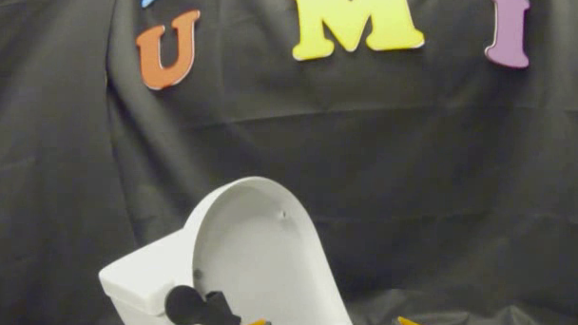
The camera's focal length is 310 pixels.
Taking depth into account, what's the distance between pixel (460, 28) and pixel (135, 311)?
About 98.1 cm.

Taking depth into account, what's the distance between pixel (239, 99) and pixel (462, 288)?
About 108.8 cm.

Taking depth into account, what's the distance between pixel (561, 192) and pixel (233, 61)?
About 113.5 cm.

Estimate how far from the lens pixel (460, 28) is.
Pixel (460, 28) sits about 68.1 cm away.

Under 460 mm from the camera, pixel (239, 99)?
nope

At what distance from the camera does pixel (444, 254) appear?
The depth is 89.2 cm.

